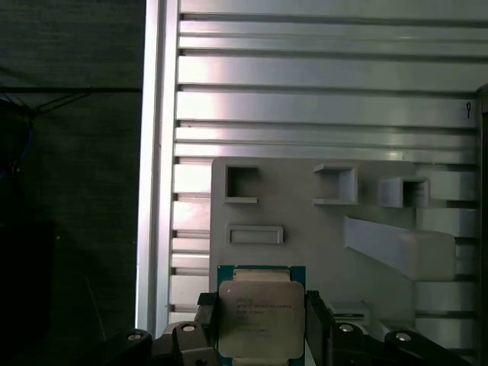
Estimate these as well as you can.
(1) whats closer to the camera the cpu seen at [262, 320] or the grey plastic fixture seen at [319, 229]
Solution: Looks like the cpu.
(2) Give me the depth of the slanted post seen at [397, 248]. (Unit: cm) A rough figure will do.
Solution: It's roughly 20 centimeters from the lens.
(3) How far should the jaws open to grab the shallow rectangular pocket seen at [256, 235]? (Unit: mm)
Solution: Just about 19 millimeters.
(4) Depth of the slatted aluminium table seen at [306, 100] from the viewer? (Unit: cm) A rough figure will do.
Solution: Estimated at 33 centimeters.
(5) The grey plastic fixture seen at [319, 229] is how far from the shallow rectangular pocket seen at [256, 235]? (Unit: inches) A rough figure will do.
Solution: Somewhere around 3 inches.
